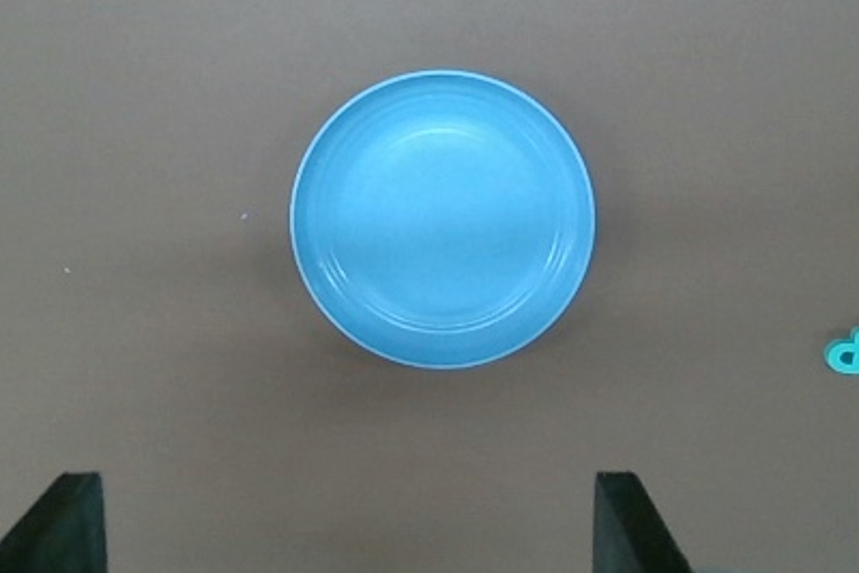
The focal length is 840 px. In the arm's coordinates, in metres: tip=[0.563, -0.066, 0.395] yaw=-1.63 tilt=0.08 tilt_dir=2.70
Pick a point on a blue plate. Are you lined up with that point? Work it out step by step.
Blue plate: at (443, 194)
Where the gripper would land: (406, 174)
Error right in the picture ~ 0.024 m
Error up in the picture ~ -0.014 m
Picture right, in the arm's axes = (cos(yaw), sin(yaw)) = (cos(-1.63), sin(-1.63)) = (-0.059, -0.998)
Picture up, in the arm's axes = (-sin(yaw), cos(yaw)) = (0.998, -0.059)
Move = error right * picture right + error up * picture up = 0.024 * (-0.059, -0.998) + (-0.014) * (0.998, -0.059) = (-0.015, -0.023) m
Target = tip + move = (0.563, -0.066) + (-0.015, -0.023) = (0.548, -0.089) m
Length of the move = sqrt((-0.015)**2 + (-0.023)**2) = 0.027 m
Lined up (within 0.02 m)? 0.027 >= 0.02, so no
